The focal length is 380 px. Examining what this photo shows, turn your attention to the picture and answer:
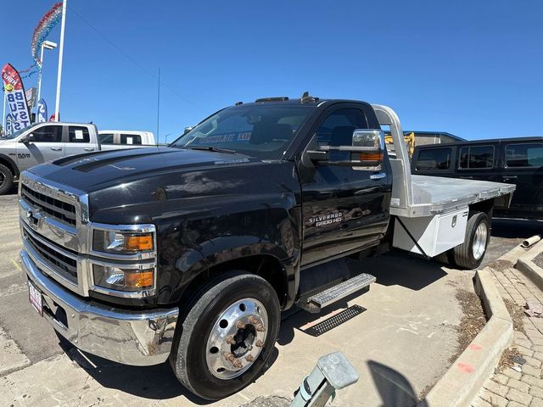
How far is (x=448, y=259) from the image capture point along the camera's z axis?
18.3 ft

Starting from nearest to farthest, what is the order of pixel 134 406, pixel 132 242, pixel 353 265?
1. pixel 132 242
2. pixel 134 406
3. pixel 353 265

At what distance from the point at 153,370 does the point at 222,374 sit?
73 cm

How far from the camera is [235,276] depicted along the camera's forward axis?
8.06ft

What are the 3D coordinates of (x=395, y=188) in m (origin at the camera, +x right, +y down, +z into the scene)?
(1.35, -0.16, 4.18)

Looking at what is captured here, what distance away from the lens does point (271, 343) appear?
9.02 feet

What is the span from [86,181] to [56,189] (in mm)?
201

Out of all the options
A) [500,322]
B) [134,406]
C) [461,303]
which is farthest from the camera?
[461,303]

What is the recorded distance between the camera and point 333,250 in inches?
134

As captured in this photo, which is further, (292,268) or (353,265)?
(353,265)

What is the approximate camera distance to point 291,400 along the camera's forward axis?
2625mm

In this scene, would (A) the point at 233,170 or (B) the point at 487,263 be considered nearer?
(A) the point at 233,170

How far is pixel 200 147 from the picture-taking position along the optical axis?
11.5 ft

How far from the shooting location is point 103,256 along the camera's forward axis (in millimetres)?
2059

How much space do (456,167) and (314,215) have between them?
7.07 meters

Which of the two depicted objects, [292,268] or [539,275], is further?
[539,275]

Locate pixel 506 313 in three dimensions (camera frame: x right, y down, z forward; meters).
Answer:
(2.33, 1.09, 3.80)

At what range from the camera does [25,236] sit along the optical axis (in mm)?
2955

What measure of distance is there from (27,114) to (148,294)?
87.0 ft

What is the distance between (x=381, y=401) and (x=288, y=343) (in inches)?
37.1

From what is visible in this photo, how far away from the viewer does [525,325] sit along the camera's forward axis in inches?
155

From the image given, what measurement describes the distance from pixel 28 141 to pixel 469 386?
482 inches

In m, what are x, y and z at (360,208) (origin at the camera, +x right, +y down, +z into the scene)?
(0.81, 0.04, 3.53)
